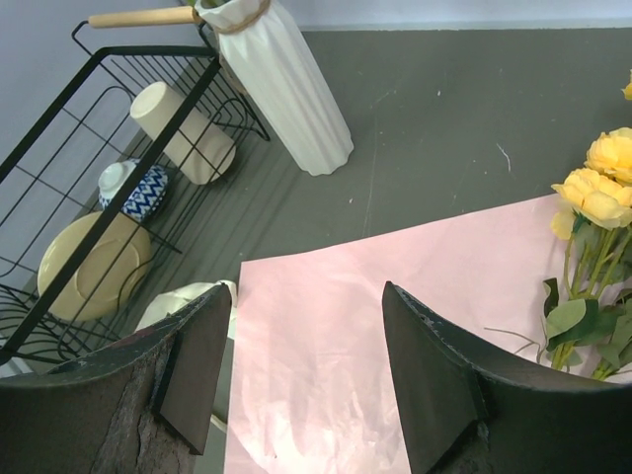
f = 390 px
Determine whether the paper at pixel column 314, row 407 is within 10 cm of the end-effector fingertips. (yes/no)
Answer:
no
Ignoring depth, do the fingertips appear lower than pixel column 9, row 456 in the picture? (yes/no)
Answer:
no
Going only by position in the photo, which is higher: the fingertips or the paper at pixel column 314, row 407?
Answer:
the fingertips
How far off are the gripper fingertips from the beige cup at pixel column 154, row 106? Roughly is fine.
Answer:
42 cm
